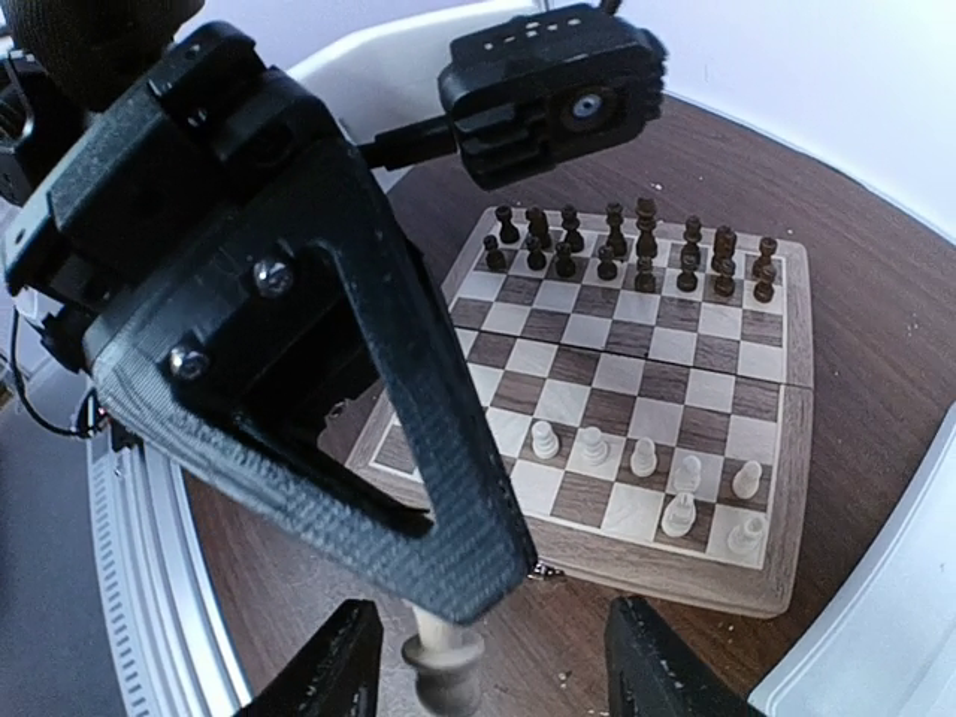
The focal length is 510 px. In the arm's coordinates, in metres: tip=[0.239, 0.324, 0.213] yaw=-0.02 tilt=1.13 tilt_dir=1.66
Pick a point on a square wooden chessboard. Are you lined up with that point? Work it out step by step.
Square wooden chessboard: at (702, 372)
Spot straight below the gripper: (493, 625)
Gap right in the image ≈ 0.103 m
Gap up in the image ≈ 0.171 m
Image right, in the arm's axes = (cos(yaw), sin(yaw)) = (cos(-0.02), sin(-0.02)) = (1.000, -0.020)
Image up, in the arm's axes = (-sin(yaw), cos(yaw)) = (0.020, 1.000)
Move = gap right * image right + gap up * image up = 0.103 * (1.000, -0.020) + 0.171 * (0.020, 1.000) = (0.106, 0.169) m
Target = tip + move = (0.239, 0.324) + (0.106, 0.169) = (0.345, 0.493) m
Distance to move = sqrt(0.106^2 + 0.169^2) = 0.199 m
Lined up (within 0.02 m)? 0.199 >= 0.02, so no
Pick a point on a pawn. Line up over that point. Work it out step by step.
Pawn: at (605, 269)
Spot straight below the gripper: (493, 625)
Gap right in the image ≈ 0.056 m
Gap up in the image ≈ 0.270 m
Image right, in the arm's axes = (cos(yaw), sin(yaw)) = (cos(-0.02), sin(-0.02)) = (1.000, -0.020)
Image up, in the arm's axes = (-sin(yaw), cos(yaw)) = (0.020, 1.000)
Move = gap right * image right + gap up * image up = 0.056 * (1.000, -0.020) + 0.270 * (0.020, 1.000) = (0.061, 0.269) m
Target = tip + move = (0.239, 0.324) + (0.061, 0.269) = (0.300, 0.593) m
Distance to move = sqrt(0.061^2 + 0.269^2) = 0.276 m
Lined up to begin with (within 0.02 m)? 0.276 >= 0.02, so no
